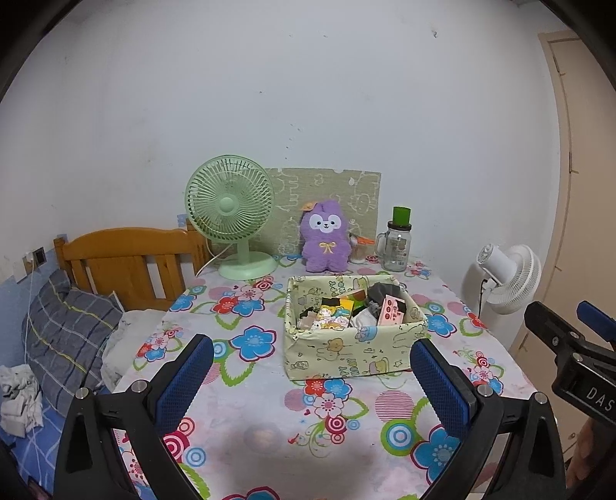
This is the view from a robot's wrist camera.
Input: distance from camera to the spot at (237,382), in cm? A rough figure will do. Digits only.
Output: 32
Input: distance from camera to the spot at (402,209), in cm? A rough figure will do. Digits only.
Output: 63
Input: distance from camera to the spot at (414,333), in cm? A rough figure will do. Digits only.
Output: 30
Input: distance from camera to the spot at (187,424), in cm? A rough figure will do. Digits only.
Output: 23
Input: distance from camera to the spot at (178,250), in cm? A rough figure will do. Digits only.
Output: 74
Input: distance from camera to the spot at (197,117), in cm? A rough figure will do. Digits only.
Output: 59
